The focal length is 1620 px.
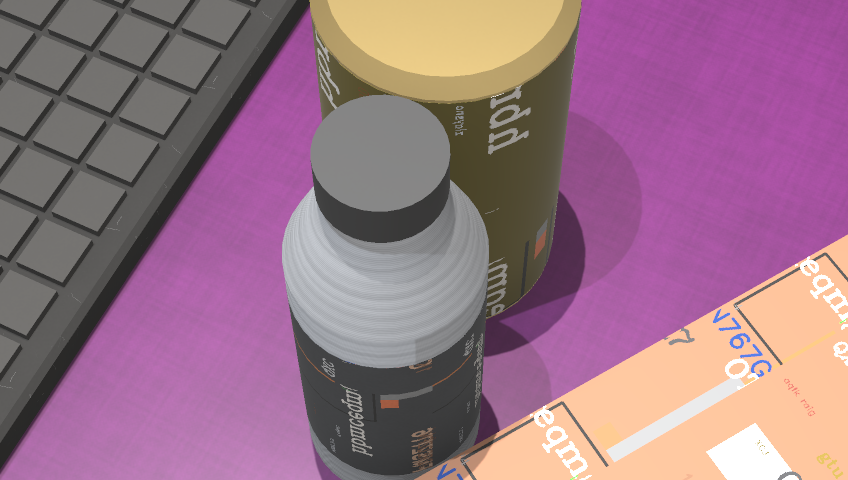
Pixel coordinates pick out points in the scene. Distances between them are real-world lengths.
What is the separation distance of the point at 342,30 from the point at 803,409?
168mm

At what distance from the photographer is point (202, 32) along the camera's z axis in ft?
1.685

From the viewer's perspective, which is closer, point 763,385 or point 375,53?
point 375,53

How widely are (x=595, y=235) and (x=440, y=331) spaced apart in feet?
0.433

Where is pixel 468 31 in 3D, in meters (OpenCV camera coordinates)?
(0.010, -0.049, 0.381)

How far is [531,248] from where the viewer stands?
0.457 metres

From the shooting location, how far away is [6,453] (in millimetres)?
455

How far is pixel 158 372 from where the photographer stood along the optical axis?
472 millimetres

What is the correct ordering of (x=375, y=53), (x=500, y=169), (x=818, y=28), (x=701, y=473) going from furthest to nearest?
(x=818, y=28), (x=701, y=473), (x=500, y=169), (x=375, y=53)

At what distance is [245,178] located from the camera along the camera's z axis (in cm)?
50.6

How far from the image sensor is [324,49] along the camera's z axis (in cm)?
38.8

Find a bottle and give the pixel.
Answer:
(387,293)

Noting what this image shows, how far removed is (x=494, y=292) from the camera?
46.3cm

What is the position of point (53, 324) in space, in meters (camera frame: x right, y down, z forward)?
(-0.106, 0.024, 0.465)

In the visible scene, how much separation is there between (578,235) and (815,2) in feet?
0.401

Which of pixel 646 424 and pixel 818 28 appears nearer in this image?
pixel 646 424

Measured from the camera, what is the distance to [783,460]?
1.431 feet

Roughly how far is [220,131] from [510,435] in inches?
5.57
